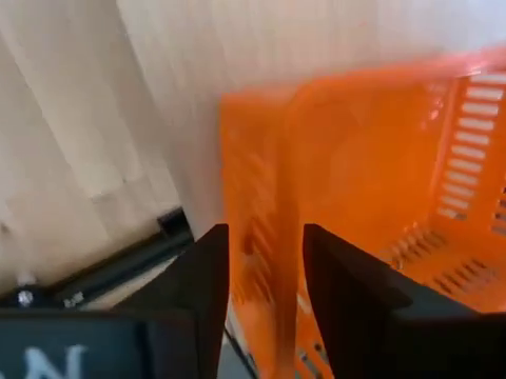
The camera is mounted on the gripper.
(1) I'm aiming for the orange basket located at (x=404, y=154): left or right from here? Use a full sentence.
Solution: Relative to the end effector, the orange basket located at (x=404, y=154) falls on the right.
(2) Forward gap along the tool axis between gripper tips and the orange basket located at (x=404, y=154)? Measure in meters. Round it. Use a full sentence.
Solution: Along the gripper's pointing direction, the orange basket located at (x=404, y=154) lies ahead of the fingertips by 0.13 m.
